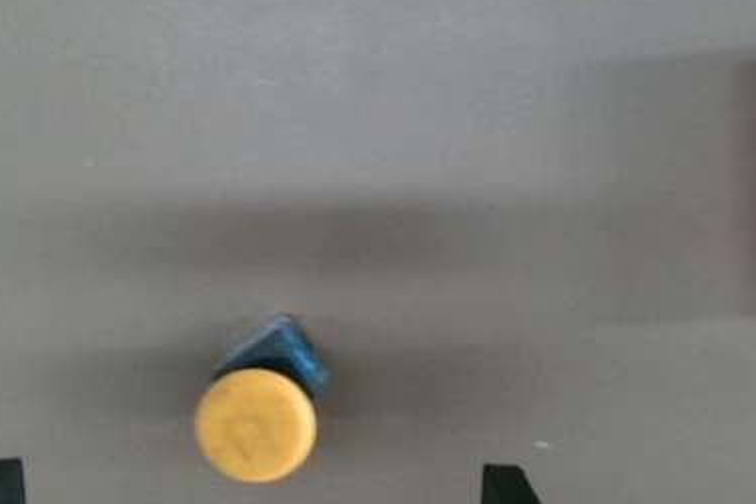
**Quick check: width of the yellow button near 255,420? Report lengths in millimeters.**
40 mm

